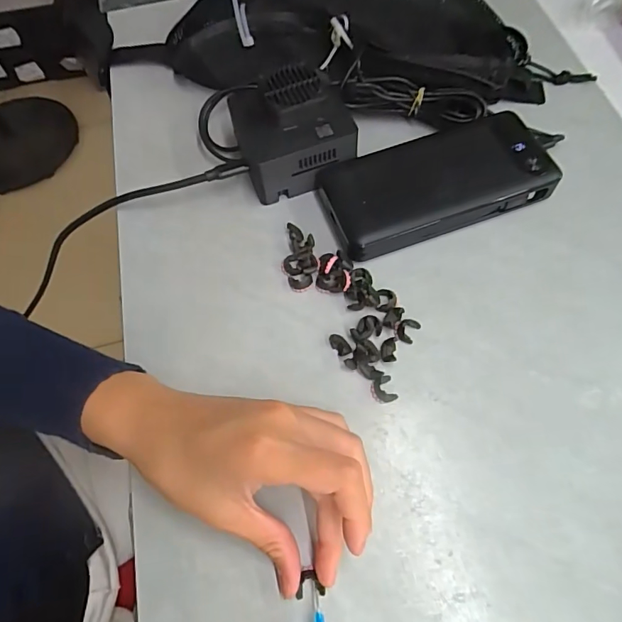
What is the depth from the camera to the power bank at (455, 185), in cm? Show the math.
Opposite edges: (330, 221), (545, 149)
True size across the view ≈ 15.9 cm
Apparent size = √((545 - 330)² + (221 - 149)²) = 227 px
Focal length ≈ 470 px
Depth = focal length × true size / apparent size = 470 × 15.9 / 227 = 32.9 cm
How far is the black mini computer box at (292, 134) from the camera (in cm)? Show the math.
Opposite edges: (261, 81), (314, 188)
True size across the view ≈ 8.7 cm
Apparent size = √((314 - 261)² + (188 - 81)²) = 119 px
Depth = focal length × true size / apparent size = 470 × 8.7 / 119 = 34.4 cm
